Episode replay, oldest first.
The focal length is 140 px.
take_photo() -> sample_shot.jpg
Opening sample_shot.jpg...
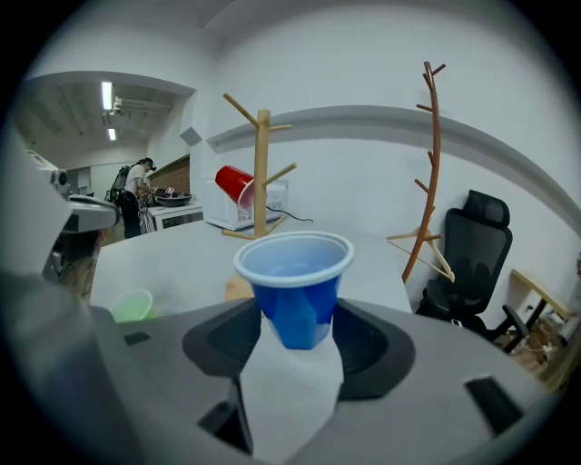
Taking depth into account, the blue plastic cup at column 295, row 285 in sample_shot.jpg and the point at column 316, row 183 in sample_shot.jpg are 97.0 centimeters apart.
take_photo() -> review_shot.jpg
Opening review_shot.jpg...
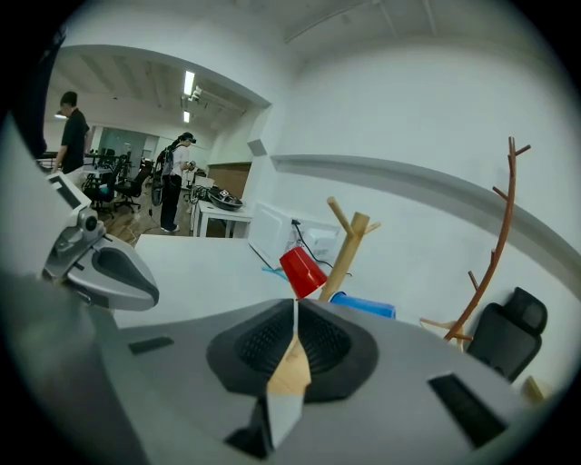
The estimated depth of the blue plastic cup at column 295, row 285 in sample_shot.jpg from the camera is 6.7 centimeters.
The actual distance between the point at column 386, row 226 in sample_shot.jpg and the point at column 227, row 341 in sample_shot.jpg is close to 96.5 centimeters.
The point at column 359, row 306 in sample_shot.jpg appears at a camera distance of 8.3 centimeters.
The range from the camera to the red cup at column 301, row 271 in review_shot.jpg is 21.4 centimeters.
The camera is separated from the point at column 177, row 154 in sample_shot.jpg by 177.8 centimeters.
